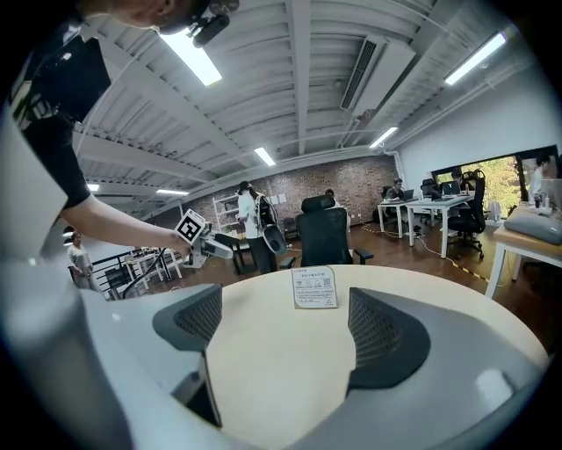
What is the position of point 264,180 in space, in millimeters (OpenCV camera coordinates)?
(-615, -1447, 4344)

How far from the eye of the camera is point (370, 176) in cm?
385.4

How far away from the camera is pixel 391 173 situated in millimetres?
3727

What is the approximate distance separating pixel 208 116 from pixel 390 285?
2.906 meters

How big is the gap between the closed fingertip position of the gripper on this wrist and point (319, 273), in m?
0.272

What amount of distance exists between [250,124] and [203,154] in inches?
59.18

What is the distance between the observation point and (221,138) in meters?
2.271

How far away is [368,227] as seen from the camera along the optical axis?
3.551 metres

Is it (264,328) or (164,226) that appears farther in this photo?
(164,226)

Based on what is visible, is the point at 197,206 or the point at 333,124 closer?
the point at 333,124

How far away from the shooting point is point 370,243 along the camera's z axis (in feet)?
8.112

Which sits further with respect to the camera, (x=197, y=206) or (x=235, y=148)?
(x=197, y=206)

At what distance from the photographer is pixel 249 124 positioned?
226.6cm

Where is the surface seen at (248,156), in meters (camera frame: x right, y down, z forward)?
(-1.019, -1.945, 3.585)

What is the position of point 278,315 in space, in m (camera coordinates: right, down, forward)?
(-0.012, 0.256, 0.330)

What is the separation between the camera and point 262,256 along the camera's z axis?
177.1 cm

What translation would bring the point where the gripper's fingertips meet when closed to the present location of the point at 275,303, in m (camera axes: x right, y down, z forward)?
(-0.018, 0.200, 0.278)

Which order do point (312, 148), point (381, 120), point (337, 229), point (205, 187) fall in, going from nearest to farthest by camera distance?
point (337, 229) < point (381, 120) < point (312, 148) < point (205, 187)

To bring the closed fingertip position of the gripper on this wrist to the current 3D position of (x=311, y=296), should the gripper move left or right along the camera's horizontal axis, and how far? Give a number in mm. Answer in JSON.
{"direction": "right", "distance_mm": 85}

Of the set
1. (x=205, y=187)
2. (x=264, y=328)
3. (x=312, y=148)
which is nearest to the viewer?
(x=264, y=328)

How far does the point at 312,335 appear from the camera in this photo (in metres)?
0.242

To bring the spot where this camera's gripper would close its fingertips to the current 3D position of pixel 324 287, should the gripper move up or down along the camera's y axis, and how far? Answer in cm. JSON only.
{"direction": "down", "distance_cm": 12.0}

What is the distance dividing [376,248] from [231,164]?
14.412 feet

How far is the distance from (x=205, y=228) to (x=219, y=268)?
10.140 feet

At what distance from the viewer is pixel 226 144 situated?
2497 millimetres

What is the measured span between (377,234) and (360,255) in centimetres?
266.3

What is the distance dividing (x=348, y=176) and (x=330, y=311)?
4531mm
